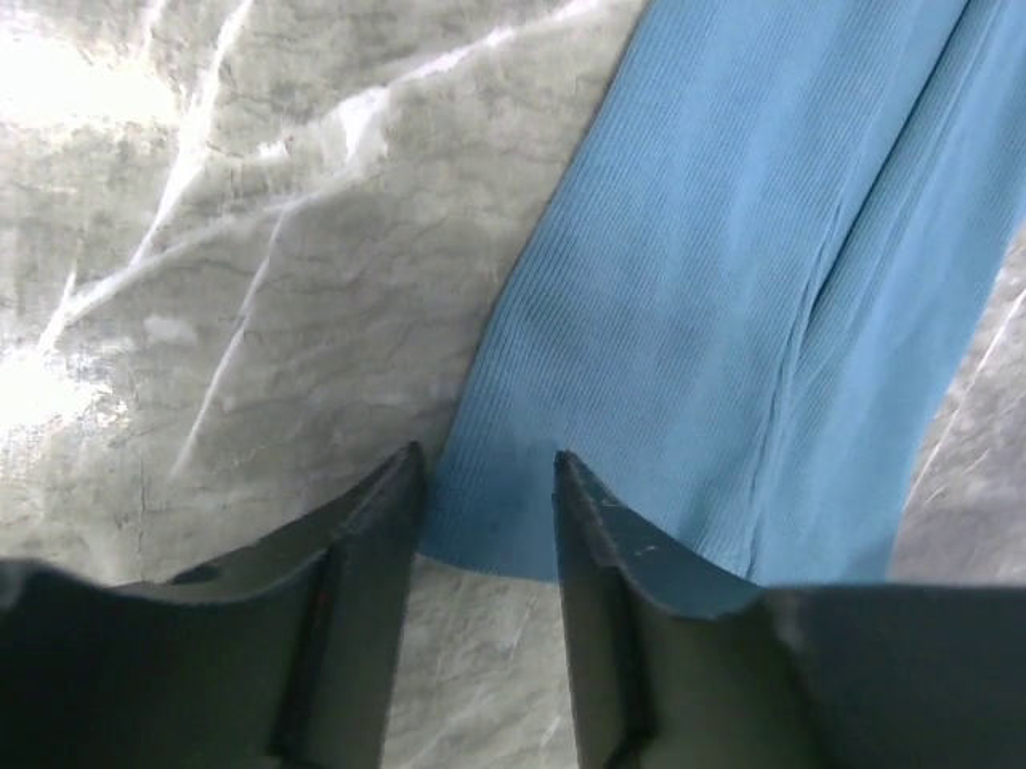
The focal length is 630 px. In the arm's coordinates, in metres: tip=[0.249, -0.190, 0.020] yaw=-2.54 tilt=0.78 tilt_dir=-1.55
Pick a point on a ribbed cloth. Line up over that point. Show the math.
Ribbed cloth: pixel (743, 300)
Going straight down, the gripper lands at: (469, 451)
Gap right in the image ≈ 0.087 m
Gap up in the image ≈ 0.033 m
Image right, in the arm's axes = (cos(yaw), sin(yaw)) = (cos(-2.54), sin(-2.54)) = (-0.824, -0.566)
Image up, in the arm's axes = (-sin(yaw), cos(yaw)) = (0.566, -0.824)
Move = gap right × image right + gap up × image up = 0.087 × (-0.824, -0.566) + 0.033 × (0.566, -0.824) = (-0.053, -0.076) m
New position = tip + move = (0.249, -0.190) + (-0.053, -0.076) = (0.196, -0.266) m
Length of the move = √((-0.053)² + (-0.076)²) = 0.093 m
Lined up before moving (within 0.02 m)? 0.093 ≥ 0.02, so no
